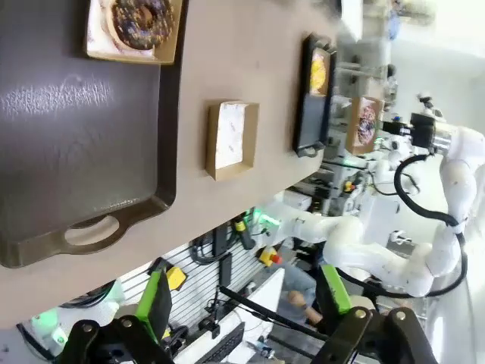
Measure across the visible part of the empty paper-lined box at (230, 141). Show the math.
Physical size ≈ 15.2 cm
Endpoints: (228, 178), (234, 100)
Size in the image = √((234 − 228)² + (178 − 100)²) = 78 px
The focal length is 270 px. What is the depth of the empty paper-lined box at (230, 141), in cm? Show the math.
Depth = focal length × physical size / size in the image = 270 × 15.2 / 78 = 52.6 cm
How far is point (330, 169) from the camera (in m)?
2.454
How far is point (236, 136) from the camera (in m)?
0.568
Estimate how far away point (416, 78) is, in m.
3.670
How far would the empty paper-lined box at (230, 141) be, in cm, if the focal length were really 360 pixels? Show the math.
Depth = focal length × physical size / size in the image = 360 × 15.2 / 78 = 70.2 cm
